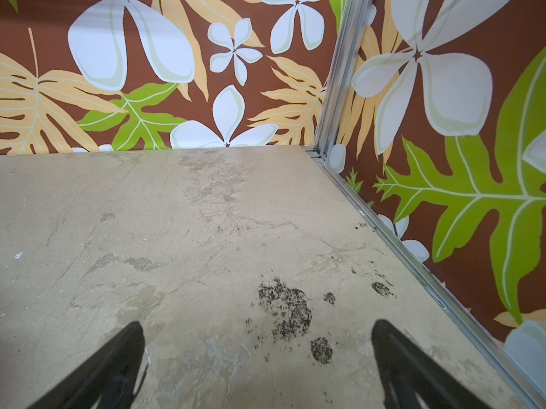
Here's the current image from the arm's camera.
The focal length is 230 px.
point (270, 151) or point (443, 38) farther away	point (270, 151)
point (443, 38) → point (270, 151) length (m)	0.289
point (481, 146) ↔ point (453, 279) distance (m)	0.158
